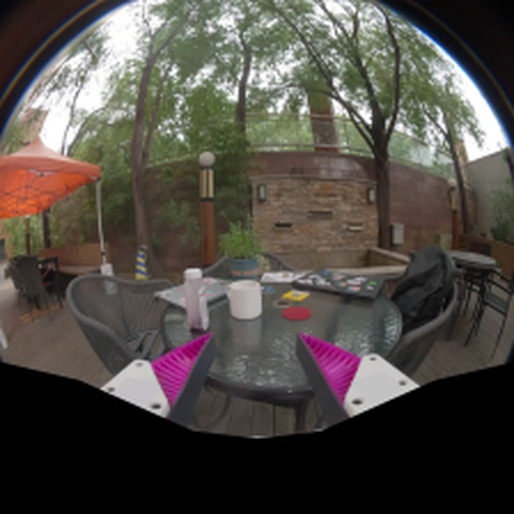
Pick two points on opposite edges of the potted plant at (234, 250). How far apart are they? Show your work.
Real span ≈ 18.0 cm
Edge pixels: (221, 250), (260, 250)
Span in pixels = 260 − 221 = 39 px
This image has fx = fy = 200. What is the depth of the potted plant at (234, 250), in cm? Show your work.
Depth = focal length × real span ÷ span in pixels = 200 × 18.0 ÷ 39 = 92.3 cm
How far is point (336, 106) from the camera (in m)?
3.071
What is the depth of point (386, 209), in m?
3.513
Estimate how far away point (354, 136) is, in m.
3.265
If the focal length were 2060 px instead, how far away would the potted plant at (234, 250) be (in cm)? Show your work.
Depth = focal length × real span ÷ span in pixels = 2060 × 18.0 ÷ 39 = 950.8 cm
